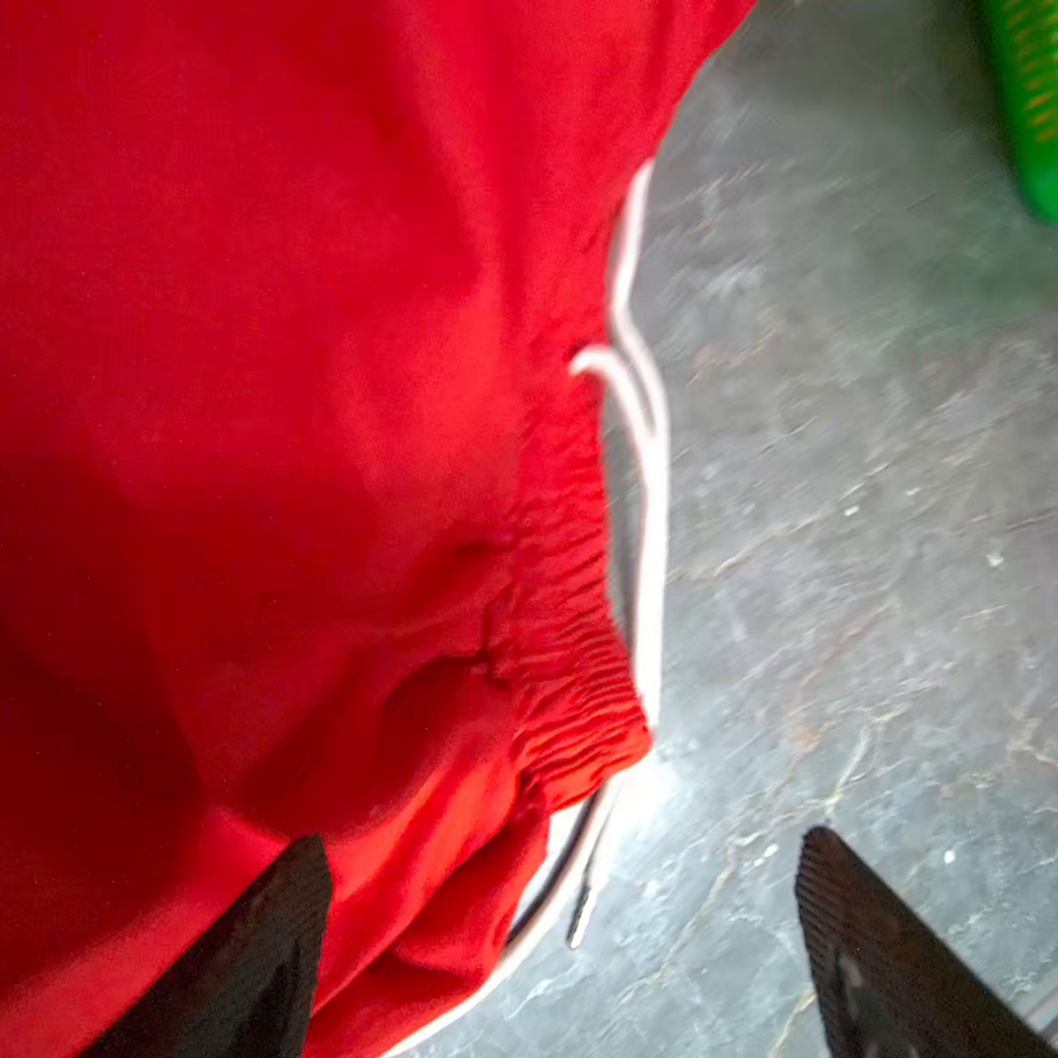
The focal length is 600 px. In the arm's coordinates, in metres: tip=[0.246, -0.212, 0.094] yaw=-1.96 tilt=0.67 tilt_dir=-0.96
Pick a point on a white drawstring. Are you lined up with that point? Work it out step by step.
White drawstring: at (624, 365)
Spot straight below the gripper: (460, 762)
Error right in the picture ~ 0.056 m
Error up in the picture ~ 0.108 m
Picture right, in the arm's axes = (cos(yaw), sin(yaw)) = (cos(-1.96), sin(-1.96)) = (-0.379, -0.925)
Picture up, in the arm's axes = (-sin(yaw), cos(yaw)) = (0.925, -0.379)
Move = error right * picture right + error up * picture up = 0.056 * (-0.379, -0.925) + 0.108 * (0.925, -0.379) = (0.079, -0.093) m
Target = tip + move = (0.246, -0.212) + (0.079, -0.093) = (0.325, -0.305) m
Distance to move = sqrt(0.079**2 + (-0.093)**2) = 0.122 m
Lined up (within 0.02 m)? 0.122 >= 0.02, so no
